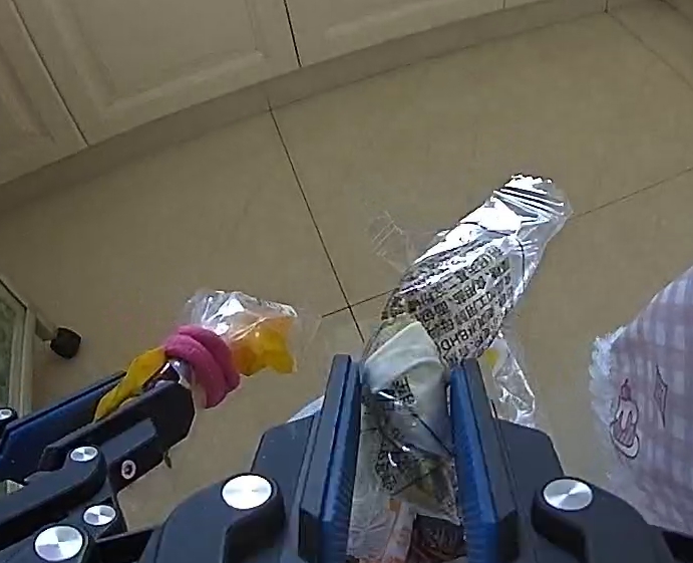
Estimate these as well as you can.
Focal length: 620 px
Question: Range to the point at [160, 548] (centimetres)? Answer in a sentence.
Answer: The estimated depth of the point at [160, 548] from the camera is 7.1 centimetres.

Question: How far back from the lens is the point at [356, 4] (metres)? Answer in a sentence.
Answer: The point at [356, 4] appears at a camera distance of 1.032 metres.

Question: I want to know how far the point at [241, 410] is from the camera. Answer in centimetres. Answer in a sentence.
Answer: The depth of the point at [241, 410] is 83.3 centimetres.

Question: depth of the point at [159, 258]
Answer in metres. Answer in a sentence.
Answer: Relative to the camera, the point at [159, 258] sits at a depth of 1.006 metres.

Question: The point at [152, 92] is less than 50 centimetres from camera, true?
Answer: No.

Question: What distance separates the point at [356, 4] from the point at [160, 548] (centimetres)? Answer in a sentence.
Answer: The vector from the point at [356, 4] to the point at [160, 548] has a length of 109.7 centimetres.

